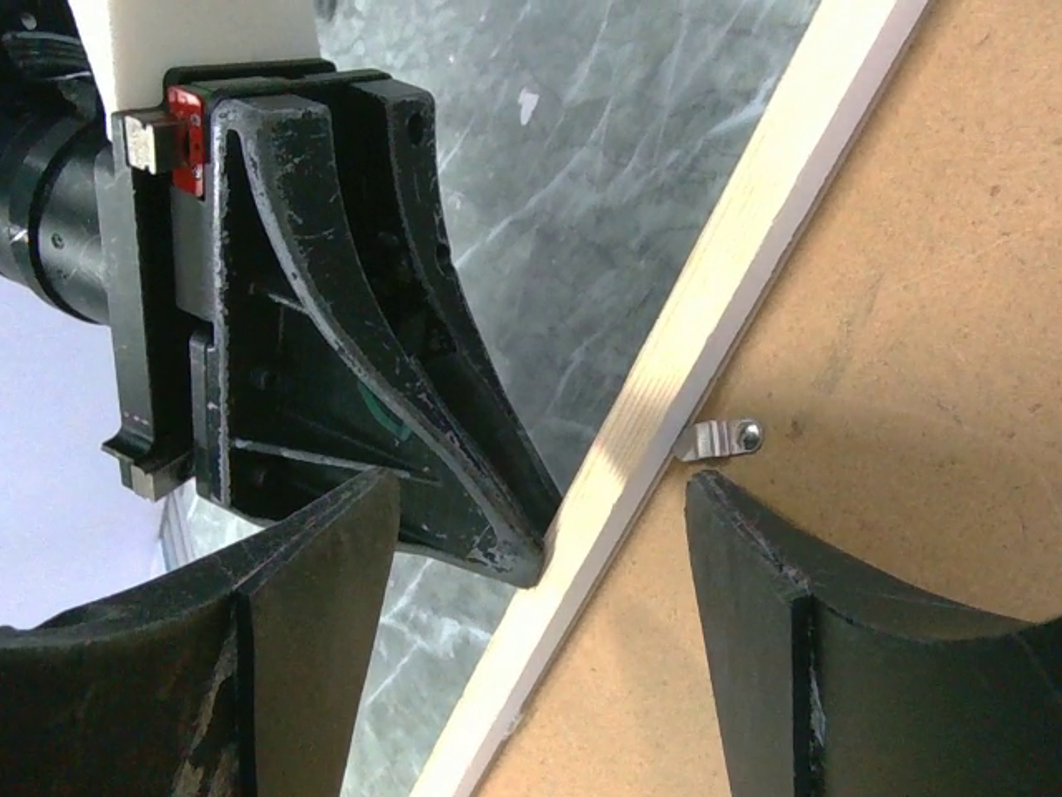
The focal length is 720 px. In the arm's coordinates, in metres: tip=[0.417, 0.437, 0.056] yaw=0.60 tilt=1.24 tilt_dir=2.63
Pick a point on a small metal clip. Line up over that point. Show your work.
Small metal clip: pixel (724, 439)
Where the gripper would land: (622, 486)
Offset right in the picture ≈ 0.023 m
Offset up in the picture ≈ 0.009 m
Picture right, in the arm's axes = (cos(yaw), sin(yaw)) = (cos(0.60), sin(0.60)) = (0.825, 0.565)
Picture up, in the arm's axes = (-sin(yaw), cos(yaw)) = (-0.565, 0.825)
Move = offset right * picture right + offset up * picture up = 0.023 * (0.825, 0.565) + 0.009 * (-0.565, 0.825) = (0.014, 0.020) m
Target = tip + move = (0.417, 0.437) + (0.014, 0.020) = (0.431, 0.457) m
Distance to move = sqrt(0.014^2 + 0.020^2) = 0.024 m
Lined up to begin with (within 0.02 m)? 0.024 >= 0.02, so no
